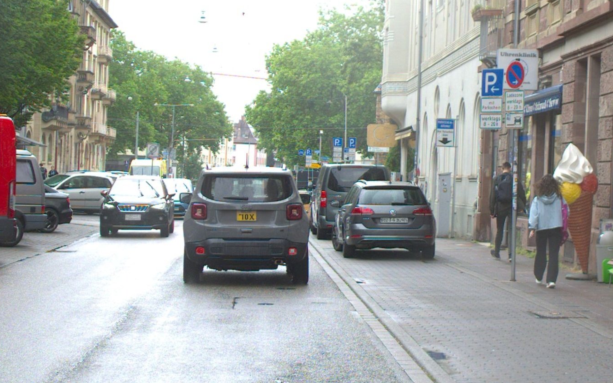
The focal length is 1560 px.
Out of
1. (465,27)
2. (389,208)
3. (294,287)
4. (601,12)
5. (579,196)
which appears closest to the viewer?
(294,287)

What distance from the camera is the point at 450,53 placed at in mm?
48787

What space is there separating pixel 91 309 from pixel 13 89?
3775 centimetres

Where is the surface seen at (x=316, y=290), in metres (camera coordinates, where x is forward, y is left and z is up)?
(21.09, -0.13, -1.34)

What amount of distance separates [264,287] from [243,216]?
999 millimetres

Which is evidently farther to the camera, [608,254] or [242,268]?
[608,254]

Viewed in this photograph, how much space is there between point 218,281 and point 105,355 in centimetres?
935

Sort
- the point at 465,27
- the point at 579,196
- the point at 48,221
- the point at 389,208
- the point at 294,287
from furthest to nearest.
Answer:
the point at 465,27
the point at 48,221
the point at 389,208
the point at 579,196
the point at 294,287

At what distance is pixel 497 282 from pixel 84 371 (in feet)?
36.5

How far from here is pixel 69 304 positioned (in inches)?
705

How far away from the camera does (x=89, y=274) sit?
76.1 feet

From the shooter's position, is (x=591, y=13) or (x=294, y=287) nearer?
(x=294, y=287)

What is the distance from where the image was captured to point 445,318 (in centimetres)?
1680

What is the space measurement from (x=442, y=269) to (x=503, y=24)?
12.1 meters

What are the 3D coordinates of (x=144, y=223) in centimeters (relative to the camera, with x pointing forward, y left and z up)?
(3863, 402, -78)

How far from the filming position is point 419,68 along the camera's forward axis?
190 ft

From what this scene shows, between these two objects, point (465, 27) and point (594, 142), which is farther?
point (465, 27)

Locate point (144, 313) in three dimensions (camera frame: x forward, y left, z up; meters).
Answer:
(17.00, 1.77, -1.33)

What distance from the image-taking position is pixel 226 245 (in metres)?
21.2

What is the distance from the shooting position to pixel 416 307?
18206mm

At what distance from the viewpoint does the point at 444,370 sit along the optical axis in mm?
12272

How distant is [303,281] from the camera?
72.0 ft

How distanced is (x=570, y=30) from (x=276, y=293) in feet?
33.4
